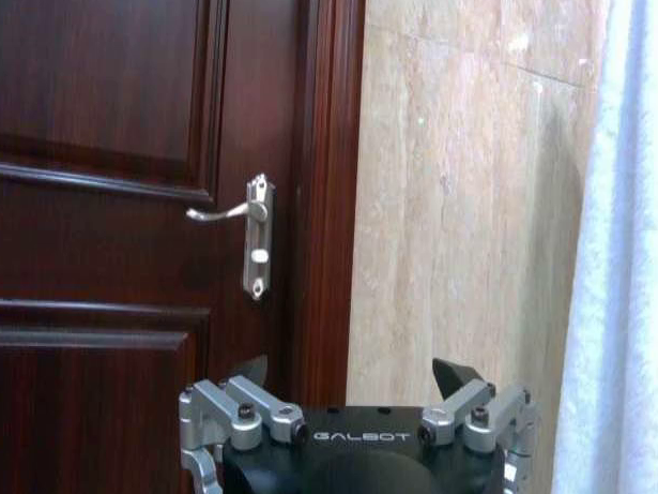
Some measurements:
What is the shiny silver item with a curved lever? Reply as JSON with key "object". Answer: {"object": "door handle"}
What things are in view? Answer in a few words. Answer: Wooden door, metal handle, stone-look wall, pale blue fabric, robot gripper
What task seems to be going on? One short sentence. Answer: The robot seems to be approaching a closed door, perhaps to open it.
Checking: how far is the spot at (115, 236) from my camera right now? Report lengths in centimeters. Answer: 50.1
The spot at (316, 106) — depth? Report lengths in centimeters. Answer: 47.7
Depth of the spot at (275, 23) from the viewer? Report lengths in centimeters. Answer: 56.3
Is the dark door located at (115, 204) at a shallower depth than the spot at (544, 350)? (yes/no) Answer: yes
